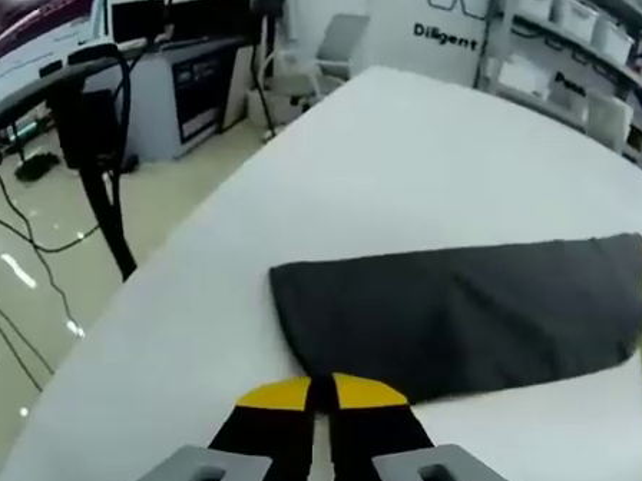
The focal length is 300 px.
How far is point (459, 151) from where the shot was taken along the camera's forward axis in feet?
1.15

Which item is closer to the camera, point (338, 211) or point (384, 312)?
point (384, 312)

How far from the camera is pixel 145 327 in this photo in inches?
5.56

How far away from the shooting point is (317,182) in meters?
0.26

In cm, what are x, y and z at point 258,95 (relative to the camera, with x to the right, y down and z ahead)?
(-48.2, -112.6, 213.6)

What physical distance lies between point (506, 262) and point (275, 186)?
19.3cm

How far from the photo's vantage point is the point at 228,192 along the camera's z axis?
9.45 inches

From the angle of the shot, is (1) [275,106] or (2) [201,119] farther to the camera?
(1) [275,106]

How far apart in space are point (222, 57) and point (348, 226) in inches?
80.07

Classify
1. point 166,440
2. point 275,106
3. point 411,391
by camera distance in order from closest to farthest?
point 166,440
point 411,391
point 275,106

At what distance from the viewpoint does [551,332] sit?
0.15 metres

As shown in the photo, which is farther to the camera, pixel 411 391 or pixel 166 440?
pixel 411 391

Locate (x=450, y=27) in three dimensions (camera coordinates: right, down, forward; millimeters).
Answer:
(1028, -1677, 1810)

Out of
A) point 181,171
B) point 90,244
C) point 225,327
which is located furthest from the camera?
point 181,171

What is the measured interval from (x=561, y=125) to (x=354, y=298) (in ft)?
3.30

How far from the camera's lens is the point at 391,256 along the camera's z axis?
0.19m

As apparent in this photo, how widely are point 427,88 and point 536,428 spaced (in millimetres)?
748

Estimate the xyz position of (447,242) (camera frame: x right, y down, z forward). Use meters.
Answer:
(0.093, 0.002, 0.211)

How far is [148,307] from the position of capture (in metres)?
0.15

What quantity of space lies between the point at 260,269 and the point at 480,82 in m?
2.50

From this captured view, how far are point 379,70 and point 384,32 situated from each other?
67.20 inches

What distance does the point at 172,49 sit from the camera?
4.304 ft

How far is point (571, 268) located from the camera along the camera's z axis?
192 mm
